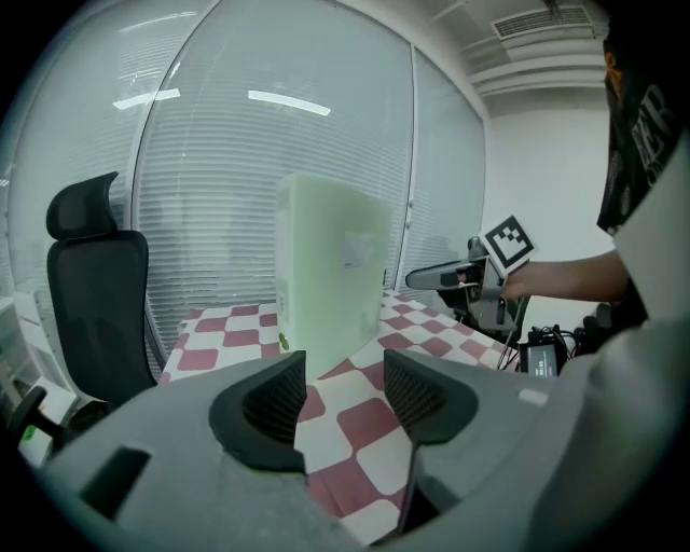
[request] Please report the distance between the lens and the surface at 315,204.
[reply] Approx. 19.2 cm.
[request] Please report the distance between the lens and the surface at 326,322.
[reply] Approx. 25.6 cm.
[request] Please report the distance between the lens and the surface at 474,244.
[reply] Approx. 22.2 cm.
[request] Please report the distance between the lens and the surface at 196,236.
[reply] Approx. 39.8 cm.
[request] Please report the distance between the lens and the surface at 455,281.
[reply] Approx. 21.1 cm.
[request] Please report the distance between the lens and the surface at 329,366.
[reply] Approx. 28.7 cm.
